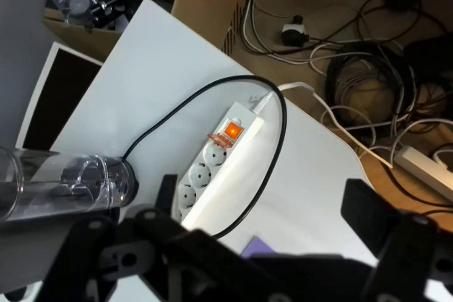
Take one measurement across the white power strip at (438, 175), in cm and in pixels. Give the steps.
Real size ~ 6.7 cm
Edge pixels: (431, 187), (444, 168)
Size in pixels = sqrt((444 - 431)**2 + (187 - 168)**2) = 23 px
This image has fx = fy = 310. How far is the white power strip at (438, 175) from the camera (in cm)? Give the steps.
Depth = focal length * real size / size in pixels = 310 * 6.7 / 23 = 90.3 cm
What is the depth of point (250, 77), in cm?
49.3
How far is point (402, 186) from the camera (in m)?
1.009
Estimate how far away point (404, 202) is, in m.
1.003
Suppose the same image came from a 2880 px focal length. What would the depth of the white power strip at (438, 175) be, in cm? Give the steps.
Depth = focal length * real size / size in pixels = 2880 * 6.7 / 23 = 839.0 cm
